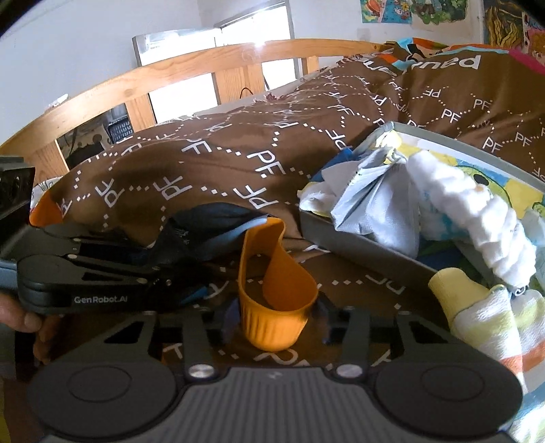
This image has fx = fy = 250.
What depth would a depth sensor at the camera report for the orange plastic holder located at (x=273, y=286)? around 158mm
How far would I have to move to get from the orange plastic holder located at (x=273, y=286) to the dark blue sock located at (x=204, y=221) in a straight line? around 76mm
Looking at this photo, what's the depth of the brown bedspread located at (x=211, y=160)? around 235mm
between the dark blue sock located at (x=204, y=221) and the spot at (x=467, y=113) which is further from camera the spot at (x=467, y=113)
